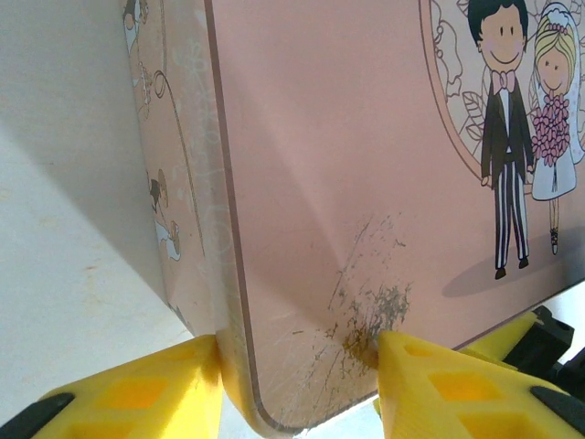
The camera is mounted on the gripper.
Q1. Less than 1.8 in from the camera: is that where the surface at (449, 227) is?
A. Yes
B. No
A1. B. No

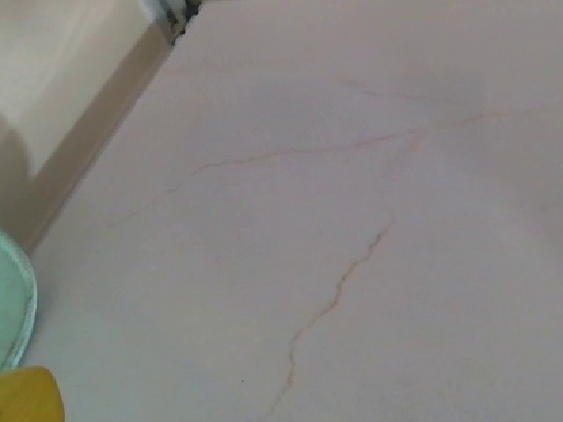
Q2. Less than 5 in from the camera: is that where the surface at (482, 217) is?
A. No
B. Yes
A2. A. No

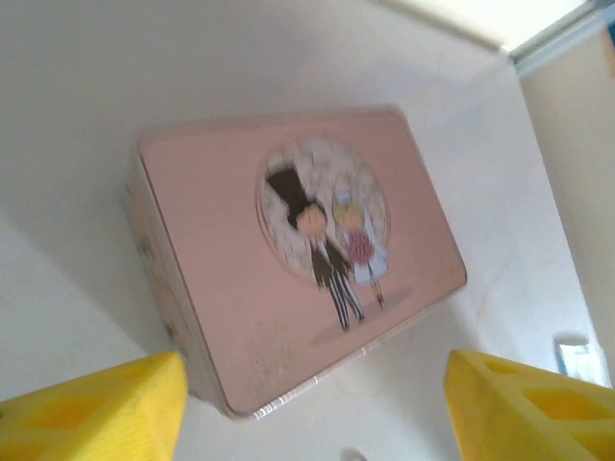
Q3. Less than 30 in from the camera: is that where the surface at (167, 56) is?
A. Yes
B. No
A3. A. Yes

